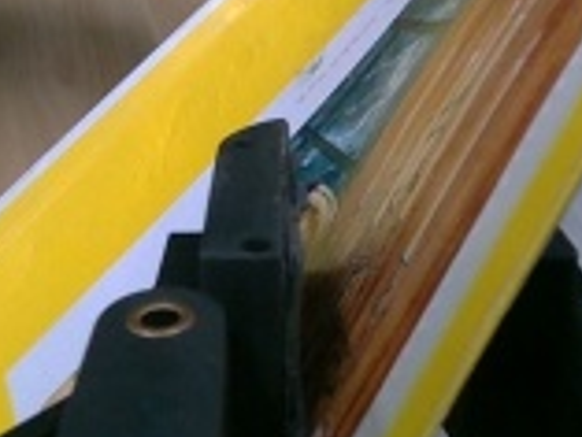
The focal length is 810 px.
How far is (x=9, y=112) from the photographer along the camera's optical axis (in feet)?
1.08

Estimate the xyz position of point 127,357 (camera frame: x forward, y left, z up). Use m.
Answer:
(0.066, 0.013, -0.011)

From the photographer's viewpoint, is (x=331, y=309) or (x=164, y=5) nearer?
(x=331, y=309)

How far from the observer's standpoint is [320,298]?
0.301 ft

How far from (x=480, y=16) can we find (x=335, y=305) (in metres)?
0.04

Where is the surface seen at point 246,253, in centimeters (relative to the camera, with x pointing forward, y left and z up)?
(7.6, 0.4, -0.3)

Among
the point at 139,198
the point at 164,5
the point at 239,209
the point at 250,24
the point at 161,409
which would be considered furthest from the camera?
the point at 164,5

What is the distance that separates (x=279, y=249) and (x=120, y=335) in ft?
0.05

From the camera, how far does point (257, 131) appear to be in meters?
0.10

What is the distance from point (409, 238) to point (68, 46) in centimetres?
31.1

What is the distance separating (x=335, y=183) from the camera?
0.11m

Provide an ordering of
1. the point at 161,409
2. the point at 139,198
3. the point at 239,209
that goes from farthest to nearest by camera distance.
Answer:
the point at 139,198
the point at 239,209
the point at 161,409

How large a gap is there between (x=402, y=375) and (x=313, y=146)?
5.7 centimetres

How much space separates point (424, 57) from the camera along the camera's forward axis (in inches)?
4.30

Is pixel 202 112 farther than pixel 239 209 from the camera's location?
Yes

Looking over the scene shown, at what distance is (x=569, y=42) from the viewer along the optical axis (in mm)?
76

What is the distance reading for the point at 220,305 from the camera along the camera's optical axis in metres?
0.07

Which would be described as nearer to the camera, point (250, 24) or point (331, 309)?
point (331, 309)

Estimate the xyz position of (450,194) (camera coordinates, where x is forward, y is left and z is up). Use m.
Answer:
(0.080, -0.016, 0.003)

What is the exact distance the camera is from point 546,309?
0.253 ft

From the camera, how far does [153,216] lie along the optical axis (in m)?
0.13
